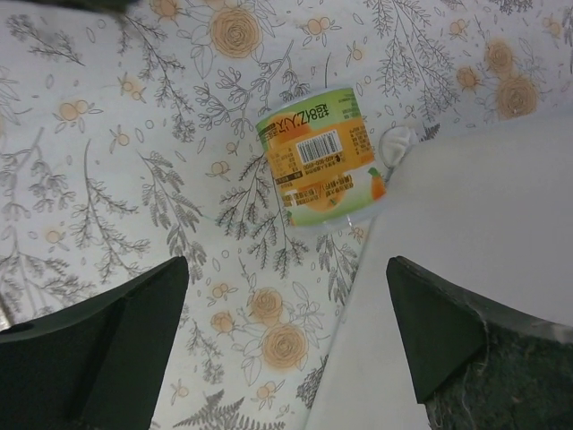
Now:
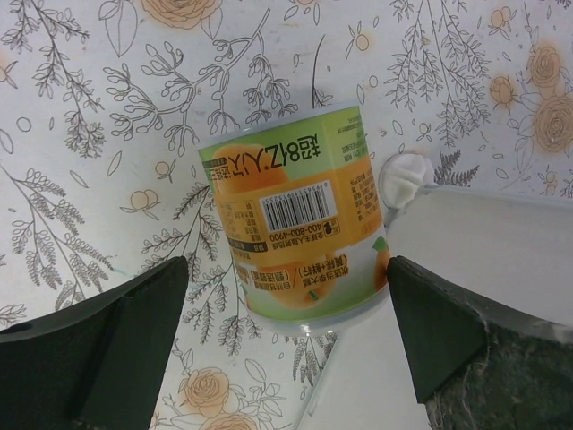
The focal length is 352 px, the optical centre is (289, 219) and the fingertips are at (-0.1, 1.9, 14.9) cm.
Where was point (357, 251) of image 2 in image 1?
[358, 173]
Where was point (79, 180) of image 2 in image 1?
[180, 157]
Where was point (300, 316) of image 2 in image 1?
[326, 217]
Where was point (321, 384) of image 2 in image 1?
[349, 302]
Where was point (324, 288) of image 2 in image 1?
[339, 196]
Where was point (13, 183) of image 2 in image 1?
[143, 160]
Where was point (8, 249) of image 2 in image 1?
[140, 202]
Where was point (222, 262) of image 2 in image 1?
[272, 209]
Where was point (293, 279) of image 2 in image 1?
[319, 192]
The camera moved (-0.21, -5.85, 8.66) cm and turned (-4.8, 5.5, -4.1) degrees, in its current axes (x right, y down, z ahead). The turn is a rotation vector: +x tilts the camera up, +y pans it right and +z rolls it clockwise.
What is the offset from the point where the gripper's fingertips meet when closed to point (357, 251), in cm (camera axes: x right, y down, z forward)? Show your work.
Match in image 1: (358, 173)
Lens distortion: small
Without the rotation = (358, 173) rotated by (4.8, -5.5, 4.1) degrees = (328, 147)
Parallax in y = 147 - 251 = -104 px
Pixels from centre = 147 - 219 = -72 px
Depth = (focal length * move down - pixels from centre * move ahead) / parallax = (352 * (-5.85) - (-72) * 8.66) / (-104) = (-2059.2 - (-623.52)) / (-104) = -1435.68 / (-104) = 13.8 cm
Right of the camera = (x - centre x) * depth / focal length = (357 - 289) * 13.8 / 352 = 2.7 cm
Down from the camera = (y - centre y) * depth / focal length = (251 - 219) * 13.8 / 352 = 1.3 cm
From the fingertips = (right, down, depth) - fingertips = (2.7, 1.3, 13.8) - (-0.1, 1.9, 14.9) = (2.8, -0.6, -1.1) cm
Between the fingers? maybe
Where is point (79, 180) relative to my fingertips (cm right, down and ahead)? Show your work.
Match in image 1: (180, 157)
Lens distortion: small
Without the rotation = (180, 157) rotated by (4.8, -5.5, 4.1) degrees = (145, 114)
Parallax in x = 145 - 79 = 66 px
Pixels from centre = 145 - 289 = -144 px
Depth = (focal length * move right - pixels from centre * move ahead) / parallax = (352 * (-0.21) - (-144) * 8.66) / 66 = (-73.92 - (-1247.04)) / 66 = 1173.12 / 66 = 17.8 cm
Right of the camera = (x - centre x) * depth / focal length = (79 - 289) * 17.8 / 352 = -10.6 cm
Down from the camera = (y - centre y) * depth / focal length = (180 - 219) * 17.8 / 352 = -2.0 cm
From the fingertips = (right, down, depth) - fingertips = (-10.6, -2.0, 17.8) - (-0.1, 1.9, 14.9) = (-10.5, -3.9, 2.9) cm
Between the fingers? no
